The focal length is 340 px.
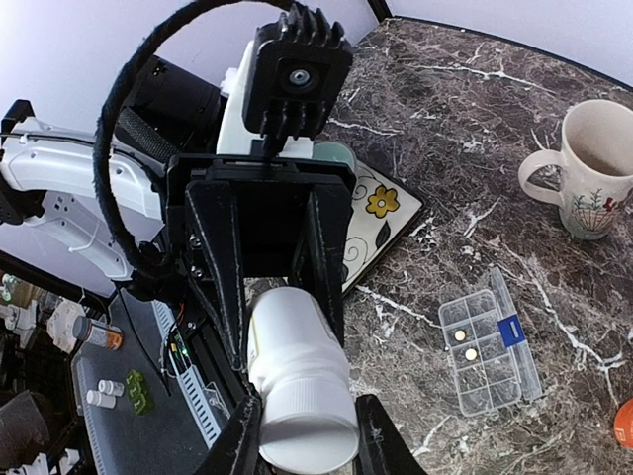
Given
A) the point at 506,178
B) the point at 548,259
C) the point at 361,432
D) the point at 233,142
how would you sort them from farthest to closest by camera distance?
the point at 506,178 → the point at 548,259 → the point at 233,142 → the point at 361,432

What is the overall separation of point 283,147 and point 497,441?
1.123 ft

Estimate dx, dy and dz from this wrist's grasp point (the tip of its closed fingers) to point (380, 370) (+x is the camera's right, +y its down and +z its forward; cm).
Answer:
(8.5, 10.2, 27.5)

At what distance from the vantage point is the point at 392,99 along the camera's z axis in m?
0.548

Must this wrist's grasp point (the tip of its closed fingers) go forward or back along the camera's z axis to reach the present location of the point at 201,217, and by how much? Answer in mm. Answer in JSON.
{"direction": "forward", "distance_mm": 45}

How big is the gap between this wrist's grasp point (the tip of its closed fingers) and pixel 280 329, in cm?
2.8

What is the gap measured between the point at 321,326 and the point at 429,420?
0.291 meters

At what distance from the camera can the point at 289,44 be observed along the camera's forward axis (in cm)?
10.2

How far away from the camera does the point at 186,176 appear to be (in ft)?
0.541

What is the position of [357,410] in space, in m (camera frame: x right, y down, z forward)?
(0.014, 0.047, 0.085)

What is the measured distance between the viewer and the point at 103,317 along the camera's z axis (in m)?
0.728

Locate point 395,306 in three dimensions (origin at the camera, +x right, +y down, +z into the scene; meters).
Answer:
(0.106, 0.082, 0.396)

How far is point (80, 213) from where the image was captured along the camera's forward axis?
38.1 centimetres

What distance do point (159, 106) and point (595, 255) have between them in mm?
443

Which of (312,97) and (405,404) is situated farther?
(405,404)

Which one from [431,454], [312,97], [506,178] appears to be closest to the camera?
[312,97]

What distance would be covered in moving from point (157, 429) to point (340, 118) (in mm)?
652

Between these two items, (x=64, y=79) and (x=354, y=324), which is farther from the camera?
(x=64, y=79)

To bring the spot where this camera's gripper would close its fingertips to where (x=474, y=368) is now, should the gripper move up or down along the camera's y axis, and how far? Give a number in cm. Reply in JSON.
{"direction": "down", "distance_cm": 8.7}

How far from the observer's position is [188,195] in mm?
143

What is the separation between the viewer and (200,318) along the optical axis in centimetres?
54.6

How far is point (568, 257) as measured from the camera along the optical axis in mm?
304

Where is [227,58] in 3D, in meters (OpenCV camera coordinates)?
(-0.162, -0.365, 0.613)

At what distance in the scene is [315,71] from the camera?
0.375 ft

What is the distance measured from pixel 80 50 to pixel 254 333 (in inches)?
24.71

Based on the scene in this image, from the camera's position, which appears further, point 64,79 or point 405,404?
point 64,79

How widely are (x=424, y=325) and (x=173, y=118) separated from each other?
0.330 metres
